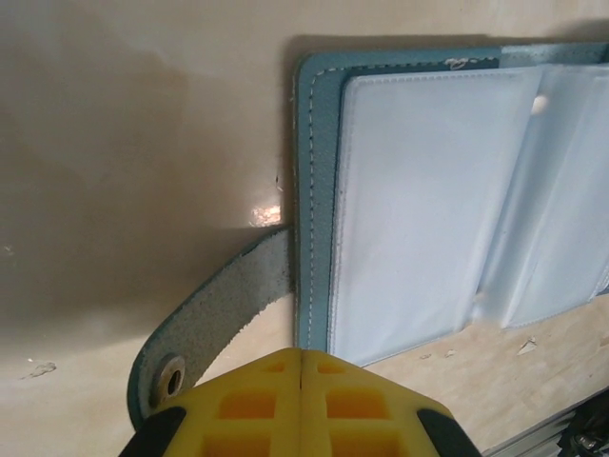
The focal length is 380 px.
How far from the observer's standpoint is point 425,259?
0.378 ft

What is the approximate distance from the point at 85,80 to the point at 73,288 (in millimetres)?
45

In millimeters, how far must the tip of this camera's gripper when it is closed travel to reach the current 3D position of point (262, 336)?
23

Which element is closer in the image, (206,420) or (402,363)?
(206,420)

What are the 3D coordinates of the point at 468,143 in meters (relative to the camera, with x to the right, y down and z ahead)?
(0.046, -0.024, 0.099)

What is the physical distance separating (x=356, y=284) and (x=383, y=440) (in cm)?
5.3

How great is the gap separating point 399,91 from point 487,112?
0.028 meters

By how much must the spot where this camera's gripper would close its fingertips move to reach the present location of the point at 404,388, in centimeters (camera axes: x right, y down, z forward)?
(2.0, -0.4, -2.1)

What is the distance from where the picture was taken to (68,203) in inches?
2.92

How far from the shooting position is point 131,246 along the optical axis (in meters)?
0.084

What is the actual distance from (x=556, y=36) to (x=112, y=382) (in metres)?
0.157

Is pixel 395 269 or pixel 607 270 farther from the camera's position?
pixel 607 270

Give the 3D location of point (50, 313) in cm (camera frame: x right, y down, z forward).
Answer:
(-5.6, 1.8, 8.3)

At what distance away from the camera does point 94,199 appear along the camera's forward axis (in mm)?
76

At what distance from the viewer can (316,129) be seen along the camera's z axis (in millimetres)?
84

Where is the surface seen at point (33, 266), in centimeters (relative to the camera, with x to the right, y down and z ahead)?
(-5.5, 0.7, 7.7)

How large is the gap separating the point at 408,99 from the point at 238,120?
40 mm

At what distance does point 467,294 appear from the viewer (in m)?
0.132

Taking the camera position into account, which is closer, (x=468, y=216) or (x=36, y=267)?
(x=36, y=267)

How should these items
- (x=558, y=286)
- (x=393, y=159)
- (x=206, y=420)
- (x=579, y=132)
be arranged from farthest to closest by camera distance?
(x=558, y=286) → (x=579, y=132) → (x=393, y=159) → (x=206, y=420)

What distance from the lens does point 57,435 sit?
100 mm

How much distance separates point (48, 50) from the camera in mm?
62

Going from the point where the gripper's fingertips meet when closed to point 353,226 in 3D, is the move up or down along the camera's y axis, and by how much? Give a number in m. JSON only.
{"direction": "up", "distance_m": 0.036}

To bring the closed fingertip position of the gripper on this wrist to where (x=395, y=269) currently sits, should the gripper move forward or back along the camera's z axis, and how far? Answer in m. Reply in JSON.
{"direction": "forward", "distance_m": 0.019}

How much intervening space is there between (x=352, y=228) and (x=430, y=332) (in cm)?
6.3

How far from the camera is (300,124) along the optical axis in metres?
0.082

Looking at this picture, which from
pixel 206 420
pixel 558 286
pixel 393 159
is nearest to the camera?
pixel 206 420
